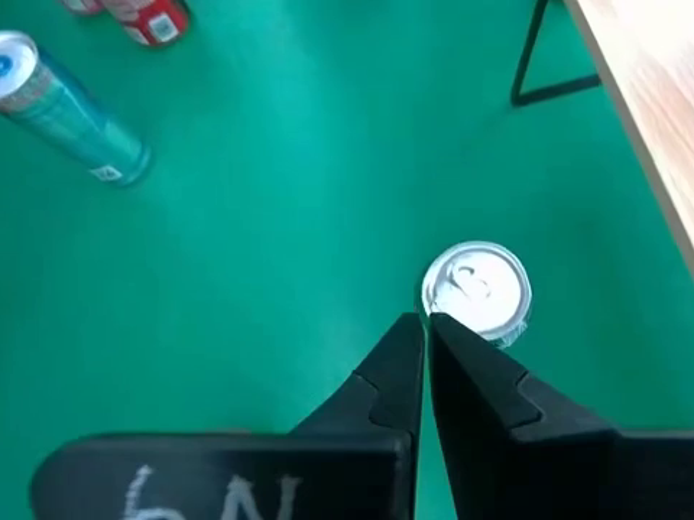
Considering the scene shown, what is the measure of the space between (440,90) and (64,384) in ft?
1.317

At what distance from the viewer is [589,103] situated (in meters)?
0.384

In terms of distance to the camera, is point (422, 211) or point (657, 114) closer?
point (657, 114)

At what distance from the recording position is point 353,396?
6.7 centimetres

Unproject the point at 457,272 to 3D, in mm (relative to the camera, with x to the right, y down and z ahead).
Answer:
(58, 6, 242)

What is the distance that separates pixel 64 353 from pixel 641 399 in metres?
0.452

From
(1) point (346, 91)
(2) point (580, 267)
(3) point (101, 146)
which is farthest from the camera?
(1) point (346, 91)

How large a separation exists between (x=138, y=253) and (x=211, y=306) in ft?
0.282

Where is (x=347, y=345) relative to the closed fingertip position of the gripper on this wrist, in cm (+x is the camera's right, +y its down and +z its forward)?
(-1.9, 4.9, 25.8)

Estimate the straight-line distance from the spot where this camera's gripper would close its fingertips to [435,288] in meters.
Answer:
0.136

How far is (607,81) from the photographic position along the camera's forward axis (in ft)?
0.781

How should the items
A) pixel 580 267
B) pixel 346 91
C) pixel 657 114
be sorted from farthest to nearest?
pixel 346 91, pixel 580 267, pixel 657 114

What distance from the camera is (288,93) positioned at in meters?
0.438

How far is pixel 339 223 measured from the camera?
395 millimetres

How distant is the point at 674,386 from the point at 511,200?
18.2 centimetres

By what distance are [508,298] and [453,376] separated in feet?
0.555

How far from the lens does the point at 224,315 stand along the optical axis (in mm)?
390

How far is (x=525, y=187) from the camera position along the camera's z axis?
37.5 centimetres

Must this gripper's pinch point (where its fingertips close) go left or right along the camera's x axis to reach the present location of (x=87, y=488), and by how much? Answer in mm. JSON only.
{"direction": "left", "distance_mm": 39}

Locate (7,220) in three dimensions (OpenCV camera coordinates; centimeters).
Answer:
(-30.7, -3.6, 45.1)

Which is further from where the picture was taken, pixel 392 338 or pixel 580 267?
pixel 580 267

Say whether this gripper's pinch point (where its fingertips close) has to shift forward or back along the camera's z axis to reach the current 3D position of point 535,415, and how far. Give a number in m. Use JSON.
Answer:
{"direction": "back", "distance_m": 0.048}

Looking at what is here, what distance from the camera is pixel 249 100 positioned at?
1.454 feet

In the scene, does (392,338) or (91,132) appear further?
(91,132)

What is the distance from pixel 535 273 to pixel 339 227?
0.163 meters

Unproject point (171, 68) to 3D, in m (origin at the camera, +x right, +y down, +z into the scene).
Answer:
(-0.170, -0.187, 0.469)

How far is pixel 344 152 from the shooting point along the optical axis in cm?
41.2
